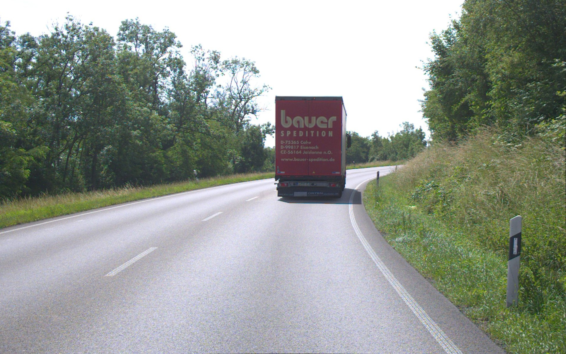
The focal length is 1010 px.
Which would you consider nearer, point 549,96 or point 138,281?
point 138,281

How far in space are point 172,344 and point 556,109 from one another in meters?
19.3

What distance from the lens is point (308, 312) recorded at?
402 inches

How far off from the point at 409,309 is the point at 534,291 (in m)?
1.31

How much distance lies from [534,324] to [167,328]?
340 centimetres

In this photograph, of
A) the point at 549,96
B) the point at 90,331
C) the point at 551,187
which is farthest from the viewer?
the point at 549,96

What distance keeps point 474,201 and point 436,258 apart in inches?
277

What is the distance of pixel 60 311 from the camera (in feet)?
33.5

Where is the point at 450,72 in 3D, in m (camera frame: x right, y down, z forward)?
(7.71, -4.58, 46.00)

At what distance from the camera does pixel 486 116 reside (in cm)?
3858

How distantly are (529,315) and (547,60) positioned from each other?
20.8m

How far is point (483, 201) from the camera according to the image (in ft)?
73.5

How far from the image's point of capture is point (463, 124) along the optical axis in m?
45.1

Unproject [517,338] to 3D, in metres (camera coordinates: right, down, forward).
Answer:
(2.03, 1.41, 8.66)

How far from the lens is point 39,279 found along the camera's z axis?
13.1 m

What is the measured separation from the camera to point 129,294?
1150 centimetres

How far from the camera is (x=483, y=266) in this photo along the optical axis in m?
14.4

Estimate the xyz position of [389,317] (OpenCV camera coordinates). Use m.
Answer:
(1.07, 1.41, 9.92)

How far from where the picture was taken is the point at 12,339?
28.3ft

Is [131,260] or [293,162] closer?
[131,260]

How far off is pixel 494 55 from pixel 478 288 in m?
23.9

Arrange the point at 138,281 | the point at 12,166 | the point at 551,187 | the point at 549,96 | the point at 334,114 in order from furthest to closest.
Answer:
the point at 12,166
the point at 334,114
the point at 549,96
the point at 551,187
the point at 138,281

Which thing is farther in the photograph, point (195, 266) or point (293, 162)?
point (293, 162)
